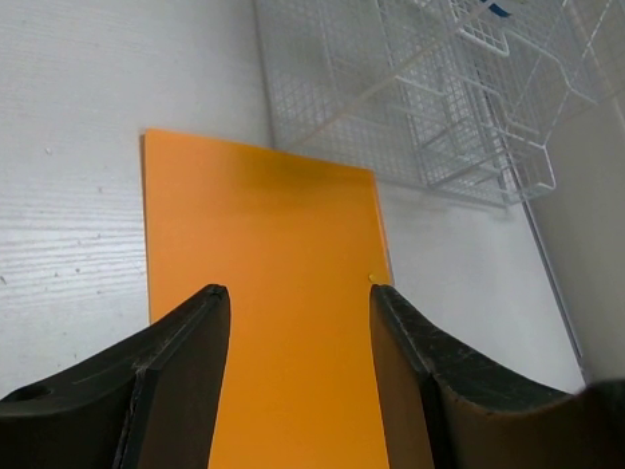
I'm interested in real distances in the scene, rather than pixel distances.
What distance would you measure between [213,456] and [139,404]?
30.3cm

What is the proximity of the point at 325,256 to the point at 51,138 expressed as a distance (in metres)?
0.241

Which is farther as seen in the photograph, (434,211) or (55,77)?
(434,211)

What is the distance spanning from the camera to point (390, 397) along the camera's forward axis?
10.8 cm

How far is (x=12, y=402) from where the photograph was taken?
0.225ft

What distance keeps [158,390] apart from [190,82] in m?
0.411

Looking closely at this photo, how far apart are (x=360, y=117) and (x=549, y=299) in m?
0.384

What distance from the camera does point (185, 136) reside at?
0.428 meters

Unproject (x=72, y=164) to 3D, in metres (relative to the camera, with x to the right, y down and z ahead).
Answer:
(-0.166, -0.049, 0.363)

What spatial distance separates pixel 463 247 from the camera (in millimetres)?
636

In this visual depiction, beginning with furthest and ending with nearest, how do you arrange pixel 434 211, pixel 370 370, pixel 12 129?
pixel 434 211
pixel 370 370
pixel 12 129

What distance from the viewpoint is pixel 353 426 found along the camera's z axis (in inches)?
16.99

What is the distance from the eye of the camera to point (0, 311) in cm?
30.5

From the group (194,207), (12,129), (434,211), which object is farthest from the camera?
(434,211)

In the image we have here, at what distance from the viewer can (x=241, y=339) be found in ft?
1.294

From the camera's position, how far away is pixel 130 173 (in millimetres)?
389

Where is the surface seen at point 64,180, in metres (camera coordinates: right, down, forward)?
(-0.168, -0.037, 0.356)

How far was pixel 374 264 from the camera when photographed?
51.3 centimetres

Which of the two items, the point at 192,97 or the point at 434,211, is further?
the point at 434,211

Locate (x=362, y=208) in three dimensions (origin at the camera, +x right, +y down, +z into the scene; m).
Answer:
(0.050, -0.026, 0.530)

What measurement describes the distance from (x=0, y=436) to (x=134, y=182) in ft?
1.189

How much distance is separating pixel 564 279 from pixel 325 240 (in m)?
0.497

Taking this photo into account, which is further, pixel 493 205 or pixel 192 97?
pixel 493 205
